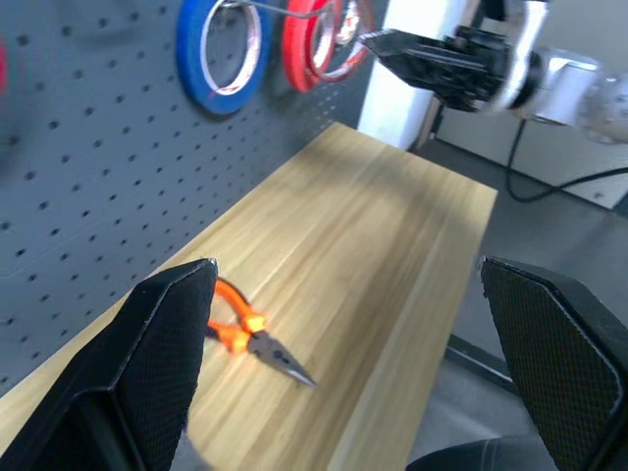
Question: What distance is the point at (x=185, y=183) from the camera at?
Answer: 36.9 cm

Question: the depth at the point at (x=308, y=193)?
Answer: 50.4 cm

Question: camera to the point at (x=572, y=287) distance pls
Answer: 7.6 cm

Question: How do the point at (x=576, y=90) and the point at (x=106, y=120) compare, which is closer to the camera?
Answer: the point at (x=106, y=120)

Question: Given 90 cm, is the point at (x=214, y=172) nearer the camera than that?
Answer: yes

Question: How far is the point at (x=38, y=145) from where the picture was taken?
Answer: 22.7 cm

